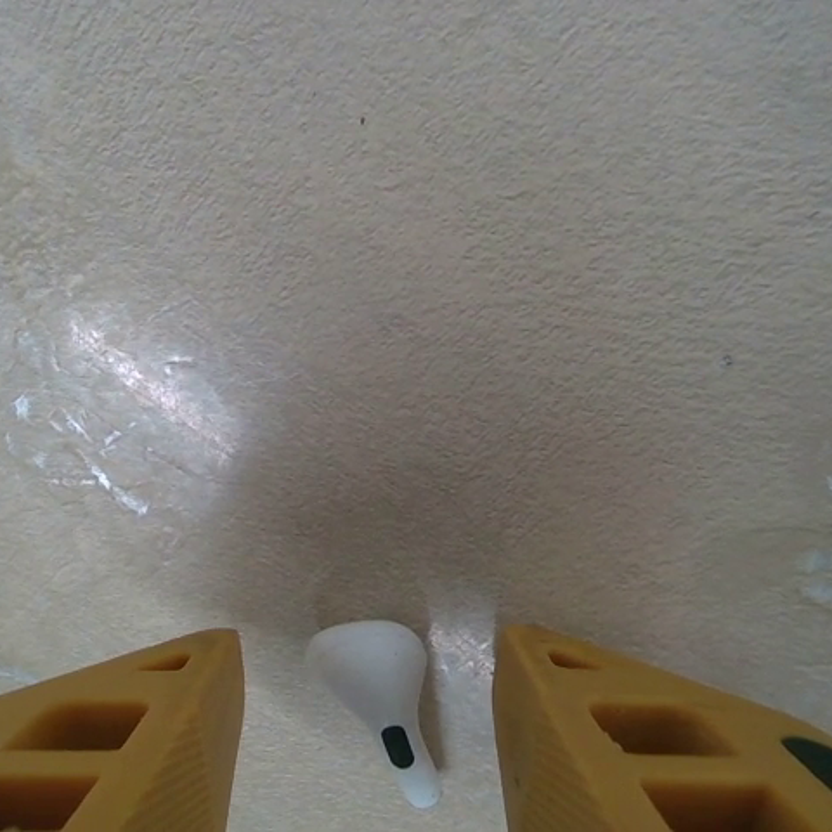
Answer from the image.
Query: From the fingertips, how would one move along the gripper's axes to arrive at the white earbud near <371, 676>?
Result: Head 0.0 cm right, 0.2 cm down and 0.2 cm back.
